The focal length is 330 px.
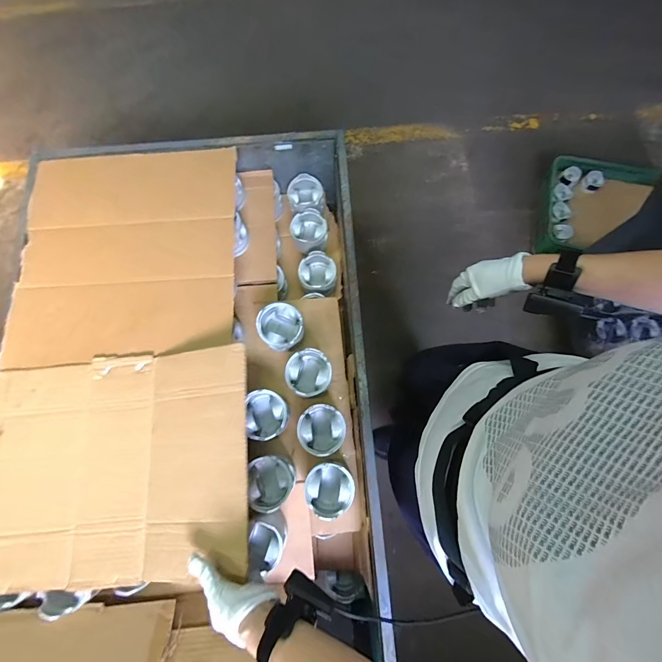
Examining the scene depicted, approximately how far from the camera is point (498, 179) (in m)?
1.50

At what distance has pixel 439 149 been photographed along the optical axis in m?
1.54

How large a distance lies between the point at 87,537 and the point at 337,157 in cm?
89.2

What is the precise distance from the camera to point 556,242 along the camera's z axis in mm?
1288

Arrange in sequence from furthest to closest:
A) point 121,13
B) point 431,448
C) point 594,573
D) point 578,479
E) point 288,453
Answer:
point 121,13 → point 288,453 → point 431,448 → point 578,479 → point 594,573

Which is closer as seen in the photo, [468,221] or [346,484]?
[346,484]

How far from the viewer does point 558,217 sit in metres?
1.32

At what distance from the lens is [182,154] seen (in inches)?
29.83

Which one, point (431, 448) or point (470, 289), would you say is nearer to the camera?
point (431, 448)

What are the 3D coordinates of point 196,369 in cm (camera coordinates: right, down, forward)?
(-24.6, 7.1, 60.9)

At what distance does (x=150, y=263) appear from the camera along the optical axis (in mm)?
698

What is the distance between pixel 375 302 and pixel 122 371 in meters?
0.98

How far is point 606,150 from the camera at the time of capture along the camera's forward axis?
1.55m

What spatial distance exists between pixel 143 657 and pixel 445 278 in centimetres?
139.6

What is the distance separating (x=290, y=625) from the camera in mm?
392

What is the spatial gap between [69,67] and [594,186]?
2.68 m

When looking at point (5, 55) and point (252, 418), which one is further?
point (5, 55)

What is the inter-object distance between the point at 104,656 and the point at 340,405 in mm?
560

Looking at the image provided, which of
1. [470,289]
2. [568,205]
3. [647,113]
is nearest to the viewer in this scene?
[470,289]

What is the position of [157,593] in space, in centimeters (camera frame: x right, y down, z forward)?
(-32.4, 49.1, 62.2)

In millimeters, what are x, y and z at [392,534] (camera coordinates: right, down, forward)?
(221, 727, 1188)

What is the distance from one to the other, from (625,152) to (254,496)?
2.09 metres

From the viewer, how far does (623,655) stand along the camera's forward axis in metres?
0.14
